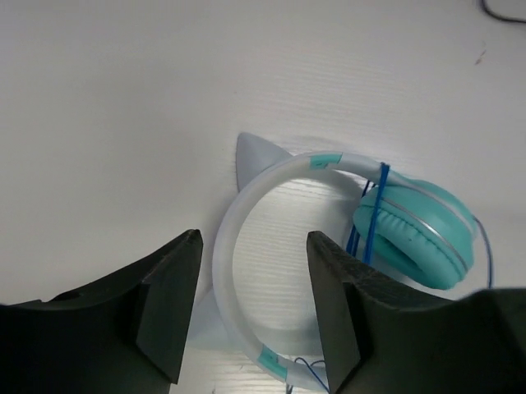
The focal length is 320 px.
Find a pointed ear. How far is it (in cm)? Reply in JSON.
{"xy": [256, 153], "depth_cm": 27.2}
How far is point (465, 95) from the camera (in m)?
0.31
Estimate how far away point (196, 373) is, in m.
0.25
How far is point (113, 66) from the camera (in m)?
0.26
